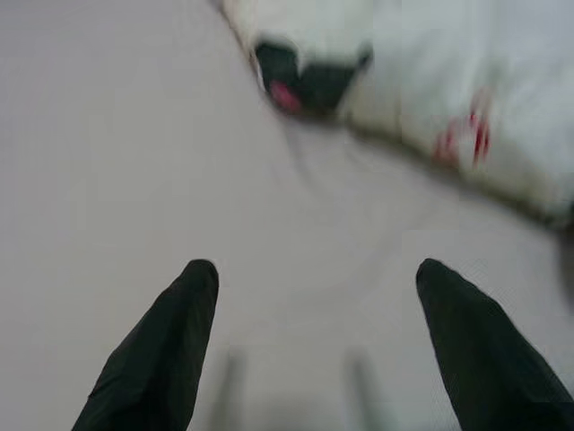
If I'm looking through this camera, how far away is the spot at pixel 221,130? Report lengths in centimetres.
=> 37.5 centimetres
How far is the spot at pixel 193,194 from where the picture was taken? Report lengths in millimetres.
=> 315 millimetres
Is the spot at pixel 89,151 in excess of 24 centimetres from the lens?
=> Yes
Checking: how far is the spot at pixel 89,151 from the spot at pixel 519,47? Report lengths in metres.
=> 0.383 metres
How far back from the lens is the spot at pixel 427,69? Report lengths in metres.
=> 0.282 metres
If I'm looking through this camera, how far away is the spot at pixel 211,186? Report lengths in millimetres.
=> 322 millimetres
